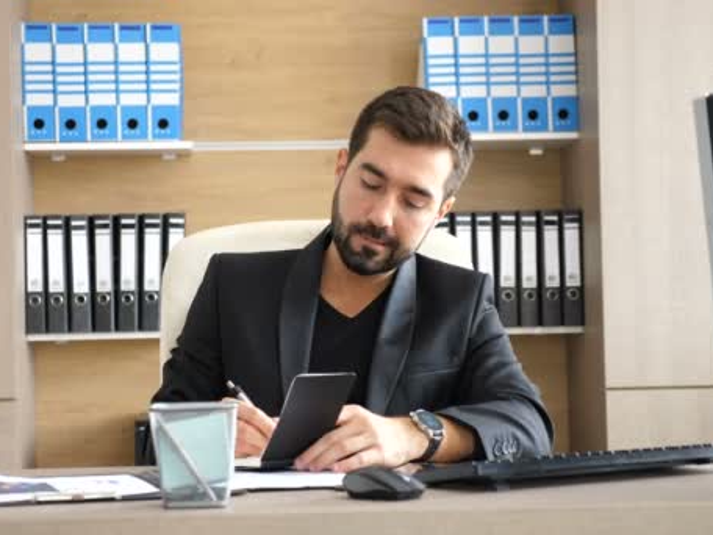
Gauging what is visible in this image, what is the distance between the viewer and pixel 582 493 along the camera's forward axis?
50.1 inches

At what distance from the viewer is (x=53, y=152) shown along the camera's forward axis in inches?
145

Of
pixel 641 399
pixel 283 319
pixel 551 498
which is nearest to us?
pixel 551 498

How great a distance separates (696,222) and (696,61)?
432 mm

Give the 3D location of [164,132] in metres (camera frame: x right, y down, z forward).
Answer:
(-0.53, -0.37, 3.58)

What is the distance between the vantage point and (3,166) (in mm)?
3468

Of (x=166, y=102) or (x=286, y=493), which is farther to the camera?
(x=166, y=102)

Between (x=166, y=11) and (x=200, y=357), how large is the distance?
76.2 inches

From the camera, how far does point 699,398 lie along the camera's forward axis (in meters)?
3.51

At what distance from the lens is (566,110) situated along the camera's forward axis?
3.67 m

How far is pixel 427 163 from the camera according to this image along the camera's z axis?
2.13 metres

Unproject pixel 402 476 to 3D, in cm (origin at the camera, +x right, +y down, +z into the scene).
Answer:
(4, 20, 126)

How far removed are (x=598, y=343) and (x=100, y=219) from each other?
1395 mm

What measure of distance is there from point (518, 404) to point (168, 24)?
207 cm

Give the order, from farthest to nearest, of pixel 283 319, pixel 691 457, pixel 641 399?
pixel 641 399
pixel 283 319
pixel 691 457

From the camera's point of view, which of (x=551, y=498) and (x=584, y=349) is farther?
(x=584, y=349)

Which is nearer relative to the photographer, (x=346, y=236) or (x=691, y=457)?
(x=691, y=457)

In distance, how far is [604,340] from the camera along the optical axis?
3.51 m

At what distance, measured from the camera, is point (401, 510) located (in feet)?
3.75

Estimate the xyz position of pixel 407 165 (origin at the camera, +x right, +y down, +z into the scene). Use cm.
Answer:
(8, -17, 212)

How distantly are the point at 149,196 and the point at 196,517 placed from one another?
2.77 metres

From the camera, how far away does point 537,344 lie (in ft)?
12.8

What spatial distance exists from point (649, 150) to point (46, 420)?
1.87 m
